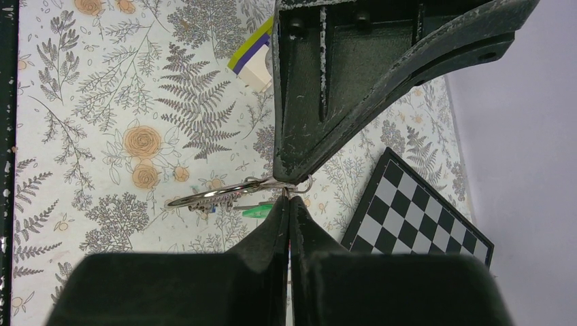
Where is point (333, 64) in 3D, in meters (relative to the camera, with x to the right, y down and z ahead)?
(0.019, -0.046, 0.134)

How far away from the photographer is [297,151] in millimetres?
140

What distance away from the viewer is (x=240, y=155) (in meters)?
0.393

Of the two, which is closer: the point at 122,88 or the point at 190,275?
the point at 190,275

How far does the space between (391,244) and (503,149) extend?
31.8 centimetres

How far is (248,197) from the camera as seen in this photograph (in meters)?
0.388

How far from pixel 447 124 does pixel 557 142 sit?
0.178m

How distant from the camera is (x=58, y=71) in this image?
31.7 centimetres

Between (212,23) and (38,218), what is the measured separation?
0.313 meters

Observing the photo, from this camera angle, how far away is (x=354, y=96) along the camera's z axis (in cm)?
13.0

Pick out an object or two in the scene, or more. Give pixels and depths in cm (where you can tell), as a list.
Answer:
- yellow-white-purple wedge block (256,58): 39.3 cm
- keyring (217,193)
- checkerboard (415,210): 49.2 cm
- green key (262,212)

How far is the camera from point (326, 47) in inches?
5.03

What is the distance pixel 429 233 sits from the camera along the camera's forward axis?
498mm

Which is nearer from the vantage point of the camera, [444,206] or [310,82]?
[310,82]

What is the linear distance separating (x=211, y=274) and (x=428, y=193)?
54.5cm

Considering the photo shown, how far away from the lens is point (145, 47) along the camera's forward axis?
1.188ft

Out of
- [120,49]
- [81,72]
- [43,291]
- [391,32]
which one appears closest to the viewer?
[391,32]

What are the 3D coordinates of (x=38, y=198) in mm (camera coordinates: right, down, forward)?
(-252, 32, 290)
